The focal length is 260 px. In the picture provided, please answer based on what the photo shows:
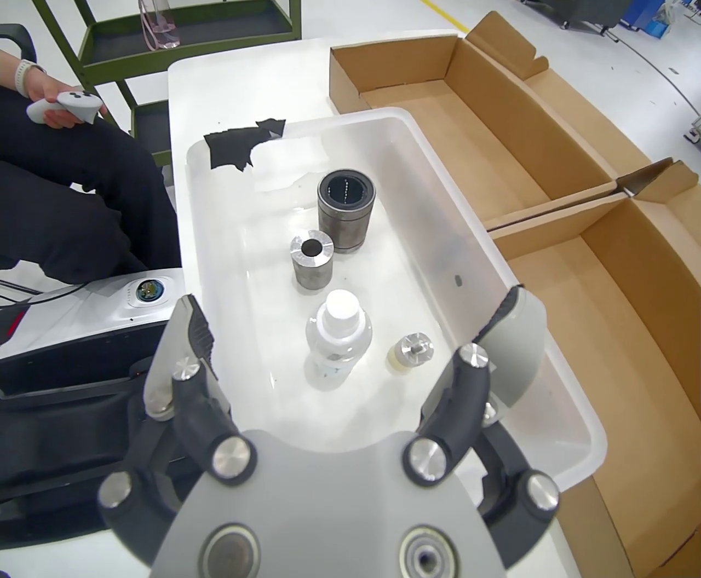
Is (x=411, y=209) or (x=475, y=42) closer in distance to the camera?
(x=411, y=209)

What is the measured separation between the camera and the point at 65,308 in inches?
18.45

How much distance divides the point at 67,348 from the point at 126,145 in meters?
0.410

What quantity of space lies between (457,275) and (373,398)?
0.126 metres

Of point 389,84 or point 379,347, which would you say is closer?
point 379,347

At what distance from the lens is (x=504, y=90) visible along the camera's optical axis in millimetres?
336

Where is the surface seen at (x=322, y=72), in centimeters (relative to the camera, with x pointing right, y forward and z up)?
(-3.3, 42.7, 34.2)

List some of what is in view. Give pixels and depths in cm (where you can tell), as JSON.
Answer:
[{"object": "white-capped small bottle", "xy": [340, 339]}, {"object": "dark cylindrical bearing", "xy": [346, 212], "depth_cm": 21.7}, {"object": "small silver knob", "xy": [415, 351], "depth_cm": 19.4}]

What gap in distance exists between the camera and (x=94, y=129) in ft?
1.524

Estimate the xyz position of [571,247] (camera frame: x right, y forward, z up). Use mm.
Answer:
(270, 291, 33)

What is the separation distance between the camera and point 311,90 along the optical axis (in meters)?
0.403

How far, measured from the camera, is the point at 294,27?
2.494 ft

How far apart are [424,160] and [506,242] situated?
0.108 meters

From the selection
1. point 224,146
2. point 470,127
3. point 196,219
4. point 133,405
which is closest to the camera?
point 196,219

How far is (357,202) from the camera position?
22.0 centimetres

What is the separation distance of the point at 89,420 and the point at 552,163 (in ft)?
2.784

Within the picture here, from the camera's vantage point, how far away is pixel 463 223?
0.620 ft

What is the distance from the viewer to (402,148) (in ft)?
0.791
